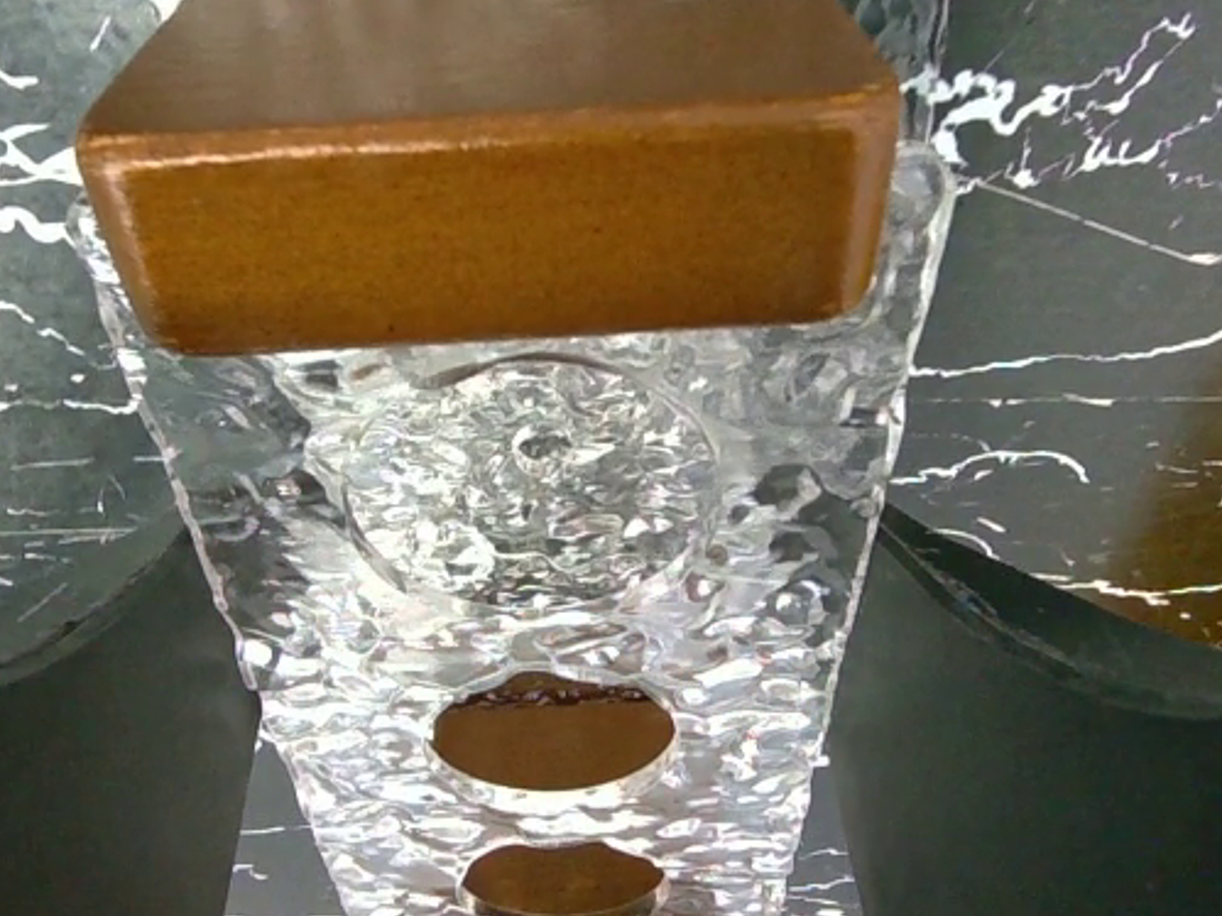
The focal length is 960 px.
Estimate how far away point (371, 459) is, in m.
0.09
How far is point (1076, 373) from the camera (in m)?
0.18
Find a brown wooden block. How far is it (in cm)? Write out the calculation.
Location: (549, 101)
Opposite edges: (82, 129), (894, 84)
Apparent size = √((894 - 82)² + (129 - 84)²) = 813 px
Physical size ≈ 5.6 cm
Distance from the camera = focal length · physical size / apparent size = 960 · 5.6 / 813 = 6.6 cm
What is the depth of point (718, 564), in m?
0.10
